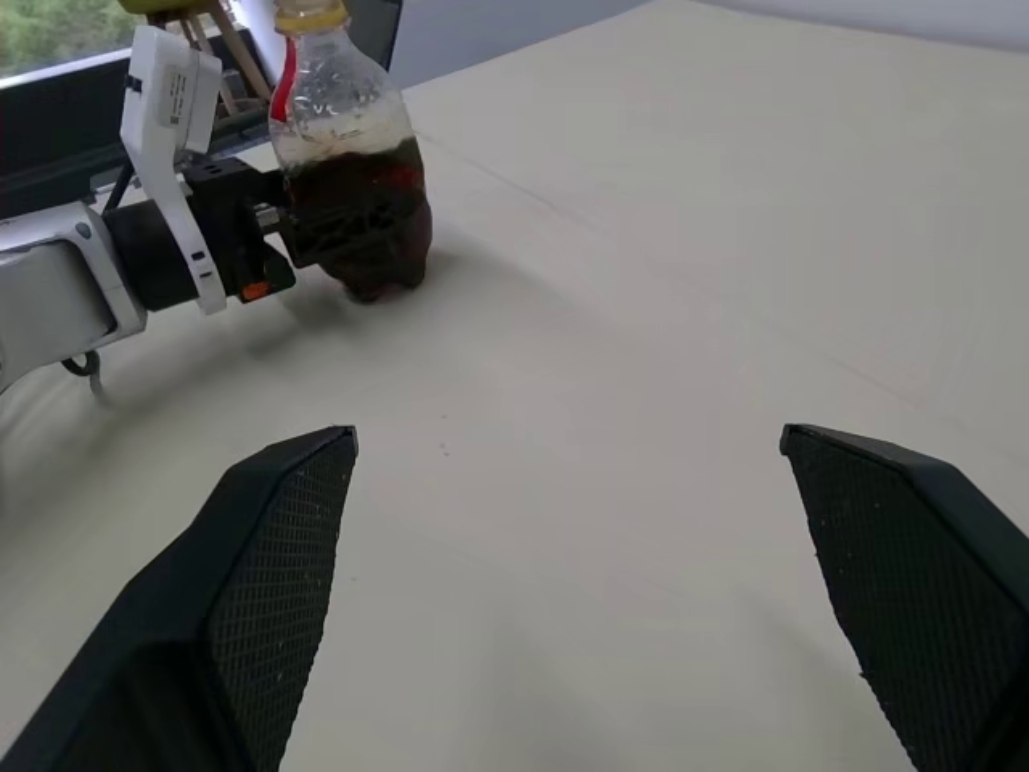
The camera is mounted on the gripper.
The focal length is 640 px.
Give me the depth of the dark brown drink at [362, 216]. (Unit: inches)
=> 12.4
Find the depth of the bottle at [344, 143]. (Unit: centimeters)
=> 29.9
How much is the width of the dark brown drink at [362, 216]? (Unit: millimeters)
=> 72
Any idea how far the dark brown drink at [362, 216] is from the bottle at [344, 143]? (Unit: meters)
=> 0.035
